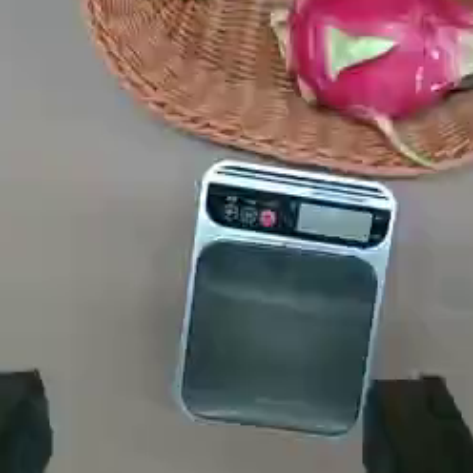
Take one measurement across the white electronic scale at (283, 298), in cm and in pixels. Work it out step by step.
Physical size ≈ 14.6 cm
Opposite edges: (186, 286), (377, 311)
Size in the image = √((377 - 186)² + (311 - 286)²) = 193 px
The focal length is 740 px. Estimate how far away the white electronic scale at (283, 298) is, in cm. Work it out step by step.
Distance = focal length · physical size / size in the image = 740 · 14.6 / 193 = 56.0 cm
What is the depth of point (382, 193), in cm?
55.5
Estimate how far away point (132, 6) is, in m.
0.545
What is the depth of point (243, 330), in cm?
56.5
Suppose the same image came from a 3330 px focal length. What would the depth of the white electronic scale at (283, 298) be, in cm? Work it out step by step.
Distance = focal length · physical size / size in the image = 3330 · 14.6 / 193 = 251.9 cm
